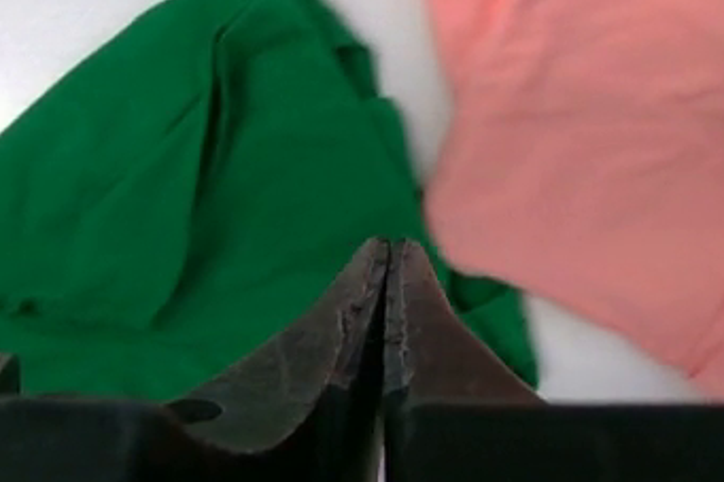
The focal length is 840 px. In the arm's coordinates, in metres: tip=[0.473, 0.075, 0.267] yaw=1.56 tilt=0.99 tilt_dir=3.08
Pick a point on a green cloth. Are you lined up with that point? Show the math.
Green cloth: at (187, 187)
Where the gripper would land if lowered vertically: (374, 255)
Error right in the picture ≈ -0.082 m
Error up in the picture ≈ 0.029 m
Picture right, in the arm's axes = (cos(yaw), sin(yaw)) = (cos(1.56), sin(1.56)) = (0.011, 1.000)
Picture up, in the arm's axes = (-sin(yaw), cos(yaw)) = (-1.000, 0.011)
Move = error right × picture right + error up × picture up = -0.082 × (0.011, 1.000) + 0.029 × (-1.000, 0.011) = (-0.030, -0.082) m
Goal = tip + move = (0.473, 0.075) + (-0.030, -0.082) = (0.443, -0.007) m
Distance to move = √((-0.030)² + (-0.082)²) = 0.087 m
Lined up (within 0.02 m)? 0.087 ≥ 0.02, so no
